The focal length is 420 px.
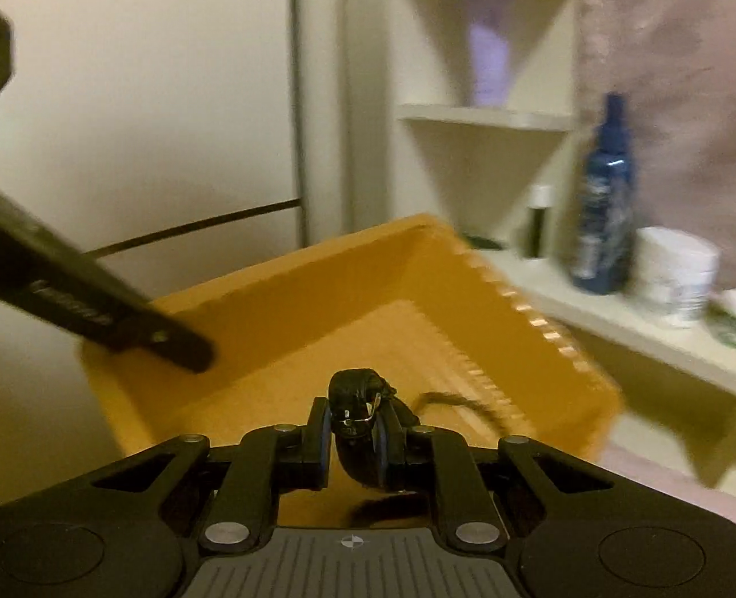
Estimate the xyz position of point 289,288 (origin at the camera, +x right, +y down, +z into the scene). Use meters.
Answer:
(-0.046, -0.006, 0.248)

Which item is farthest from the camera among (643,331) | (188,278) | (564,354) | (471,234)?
(188,278)

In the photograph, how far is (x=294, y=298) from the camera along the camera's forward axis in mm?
257

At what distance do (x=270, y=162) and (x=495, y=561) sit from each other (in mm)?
531

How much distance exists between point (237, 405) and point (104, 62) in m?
0.383

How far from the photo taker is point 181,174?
0.441m

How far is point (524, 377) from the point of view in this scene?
30.0 cm

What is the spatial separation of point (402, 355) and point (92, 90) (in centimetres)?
40.6

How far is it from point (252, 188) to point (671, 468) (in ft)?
1.760

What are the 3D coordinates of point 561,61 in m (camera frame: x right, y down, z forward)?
(0.173, -0.210, 0.306)

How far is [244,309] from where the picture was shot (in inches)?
8.90

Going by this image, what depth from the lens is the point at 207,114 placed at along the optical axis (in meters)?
0.436

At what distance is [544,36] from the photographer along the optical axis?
30.7 centimetres

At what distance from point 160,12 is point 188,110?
0.127 m

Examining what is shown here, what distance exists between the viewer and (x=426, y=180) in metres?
0.393

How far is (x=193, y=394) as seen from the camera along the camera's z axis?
0.223 meters

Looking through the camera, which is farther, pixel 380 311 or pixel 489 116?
pixel 380 311

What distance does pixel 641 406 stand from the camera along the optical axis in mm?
322

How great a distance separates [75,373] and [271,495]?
1.589ft

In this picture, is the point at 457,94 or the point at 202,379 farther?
the point at 457,94

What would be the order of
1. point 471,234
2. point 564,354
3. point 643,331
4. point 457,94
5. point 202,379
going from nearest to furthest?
1. point 202,379
2. point 643,331
3. point 564,354
4. point 457,94
5. point 471,234

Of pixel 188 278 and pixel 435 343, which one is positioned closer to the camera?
pixel 435 343

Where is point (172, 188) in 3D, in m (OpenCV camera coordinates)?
(-0.223, -0.127, 0.438)
